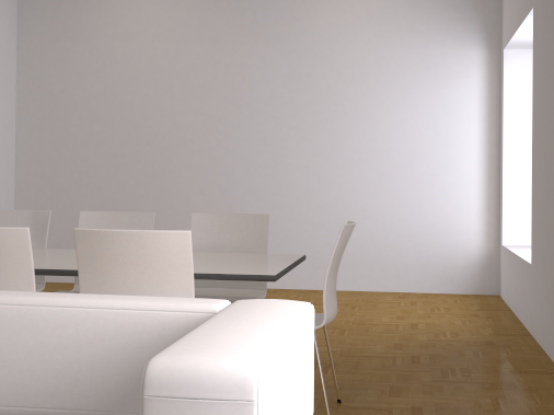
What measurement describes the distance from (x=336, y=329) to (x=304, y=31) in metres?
3.83

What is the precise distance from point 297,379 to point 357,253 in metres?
8.27

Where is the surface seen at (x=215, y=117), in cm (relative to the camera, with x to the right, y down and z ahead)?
(-66, -95, 1025)

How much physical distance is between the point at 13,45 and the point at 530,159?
558cm

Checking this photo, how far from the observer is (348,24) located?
10045 mm

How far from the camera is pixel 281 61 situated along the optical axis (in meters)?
10.1

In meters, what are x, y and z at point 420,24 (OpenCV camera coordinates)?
(1.48, -1.88, 9.94)

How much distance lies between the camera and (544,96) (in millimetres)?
6673

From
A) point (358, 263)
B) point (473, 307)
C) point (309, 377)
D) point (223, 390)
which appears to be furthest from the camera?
point (358, 263)

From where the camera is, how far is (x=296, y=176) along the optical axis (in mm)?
10157

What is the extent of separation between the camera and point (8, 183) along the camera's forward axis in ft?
34.1

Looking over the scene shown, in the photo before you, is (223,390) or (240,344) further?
(240,344)

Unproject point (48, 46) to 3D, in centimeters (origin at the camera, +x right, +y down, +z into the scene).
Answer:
(-250, -176, 1049)

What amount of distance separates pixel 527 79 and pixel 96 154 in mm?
4548

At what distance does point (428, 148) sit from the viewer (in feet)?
32.7

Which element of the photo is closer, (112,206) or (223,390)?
(223,390)

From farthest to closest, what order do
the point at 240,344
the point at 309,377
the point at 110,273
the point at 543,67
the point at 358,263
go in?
1. the point at 358,263
2. the point at 543,67
3. the point at 110,273
4. the point at 309,377
5. the point at 240,344

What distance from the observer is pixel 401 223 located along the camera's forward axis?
10.0 meters

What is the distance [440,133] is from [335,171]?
1.14 metres

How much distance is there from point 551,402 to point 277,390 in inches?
151

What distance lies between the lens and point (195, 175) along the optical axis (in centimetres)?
1030

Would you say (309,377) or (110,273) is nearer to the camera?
(309,377)

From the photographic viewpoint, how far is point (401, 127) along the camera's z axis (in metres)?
9.99
